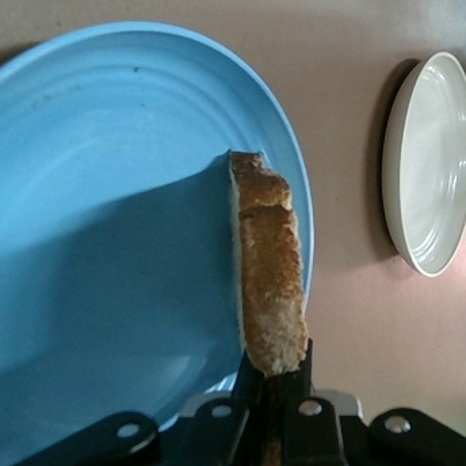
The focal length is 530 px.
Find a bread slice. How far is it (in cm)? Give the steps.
Location: (268, 263)
Edges: (234, 265), (301, 260)
Apparent size = √((301 − 234)² + (265 − 260)²) = 67 px
Real size ≈ 1.9 cm
Distance from the camera = focal length × real size ÷ apparent size = 530 × 1.9 ÷ 67 = 15.0 cm
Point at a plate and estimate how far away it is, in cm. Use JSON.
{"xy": [57, 294], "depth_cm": 17.6}
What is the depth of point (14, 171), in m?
0.160
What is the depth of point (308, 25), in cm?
31.8
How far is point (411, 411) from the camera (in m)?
0.113
